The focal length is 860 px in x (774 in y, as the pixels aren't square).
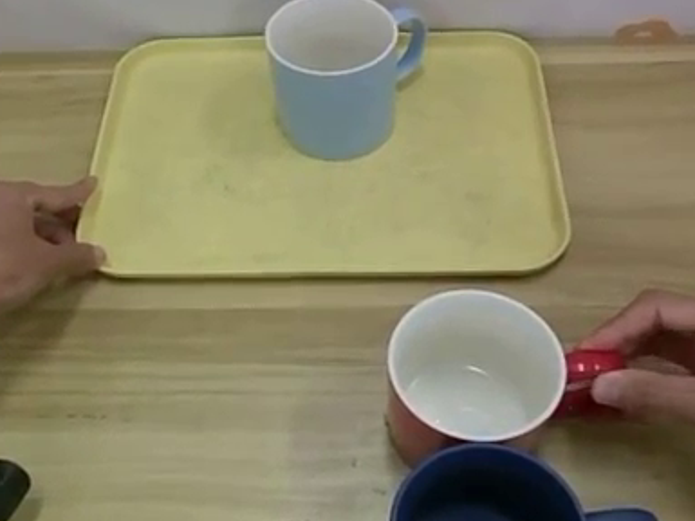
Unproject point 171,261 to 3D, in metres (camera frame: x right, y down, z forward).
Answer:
(-0.109, 0.001, 0.533)

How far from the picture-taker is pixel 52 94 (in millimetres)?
613

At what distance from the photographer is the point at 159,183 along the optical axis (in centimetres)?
56.6

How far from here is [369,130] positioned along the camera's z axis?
22.36 inches

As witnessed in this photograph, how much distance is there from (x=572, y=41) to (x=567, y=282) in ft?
0.74

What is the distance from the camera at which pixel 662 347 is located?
460mm

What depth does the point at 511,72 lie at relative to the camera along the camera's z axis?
59.5cm

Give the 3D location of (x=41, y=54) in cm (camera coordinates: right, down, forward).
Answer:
(-23.8, -17.7, 64.6)

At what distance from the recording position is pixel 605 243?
1.754 feet

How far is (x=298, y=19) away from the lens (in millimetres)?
504

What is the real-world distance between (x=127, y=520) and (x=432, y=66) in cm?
38.0

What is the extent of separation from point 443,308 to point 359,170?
18.8 cm

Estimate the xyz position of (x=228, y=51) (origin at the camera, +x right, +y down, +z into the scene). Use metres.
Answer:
(-0.089, -0.174, 0.626)

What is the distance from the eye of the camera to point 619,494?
45.8cm

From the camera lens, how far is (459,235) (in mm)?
531
